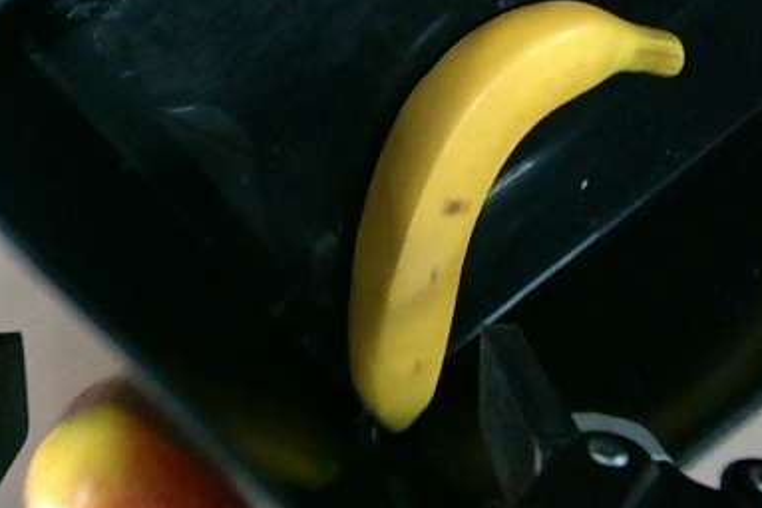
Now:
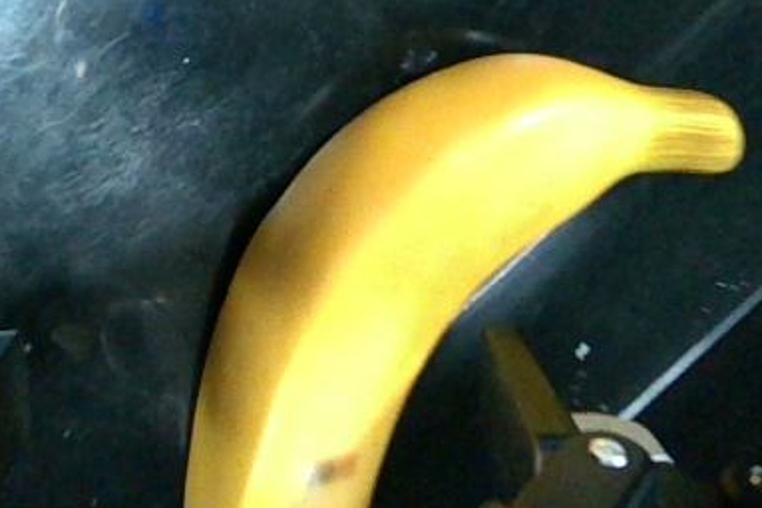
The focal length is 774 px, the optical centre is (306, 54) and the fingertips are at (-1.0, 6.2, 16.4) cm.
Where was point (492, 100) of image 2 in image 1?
[553, 21]
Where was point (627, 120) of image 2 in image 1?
[622, 39]
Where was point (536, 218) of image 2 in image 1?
[571, 85]
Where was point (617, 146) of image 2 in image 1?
[615, 52]
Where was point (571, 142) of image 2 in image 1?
[593, 46]
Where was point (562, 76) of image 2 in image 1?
[589, 12]
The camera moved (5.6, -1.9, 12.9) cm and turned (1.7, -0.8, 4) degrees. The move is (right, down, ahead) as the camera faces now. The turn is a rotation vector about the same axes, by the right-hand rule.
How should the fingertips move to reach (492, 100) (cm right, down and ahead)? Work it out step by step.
In image 1: (553, 21)
Lens distortion: small
Without the rotation = (553, 21) rotated by (-1.7, 0.8, -4) degrees = (563, 26)
Parallax in y = 26 - 100 = -74 px
Pixels from centre = 26 - 54 = -28 px
Depth = (focal length * move down - pixels from centre * move ahead) / parallax = (774 * (-1.9) - (-28) * 12.9) / (-74) = (-1470.6 - (-361.2)) / (-74) = -1109.4 / (-74) = 15.0 cm
Right of the camera = (x - centre x) * depth / focal length = (492 - 306) * 15.0 / 774 = 3.6 cm
Down from the camera = (y - centre y) * depth / focal length = (100 - 54) * 15.0 / 774 = 0.9 cm
From the fingertips = (right, down, depth) - fingertips = (3.6, 0.9, 15.0) - (-1.0, 6.2, 16.4) = (4.6, -5.3, -1.4) cm
Between the fingers? no
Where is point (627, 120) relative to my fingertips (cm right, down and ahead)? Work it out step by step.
In image 1: (622, 39)
Lens distortion: small
Without the rotation = (622, 39) rotated by (-1.7, 0.8, -4) degrees = (633, 39)
Parallax in y = 39 - 120 = -81 px
Pixels from centre = 39 - 54 = -15 px
Depth = (focal length * move down - pixels from centre * move ahead) / parallax = (774 * (-1.9) - (-15) * 12.9) / (-81) = (-1470.6 - (-193.5)) / (-81) = -1277.1 / (-81) = 15.8 cm
Right of the camera = (x - centre x) * depth / focal length = (627 - 306) * 15.8 / 774 = 6.6 cm
Down from the camera = (y - centre y) * depth / focal length = (120 - 54) * 15.8 / 774 = 1.3 cm
From the fingertips = (right, down, depth) - fingertips = (6.6, 1.3, 15.8) - (-1.0, 6.2, 16.4) = (7.6, -4.9, -0.6) cm
Between the fingers? no
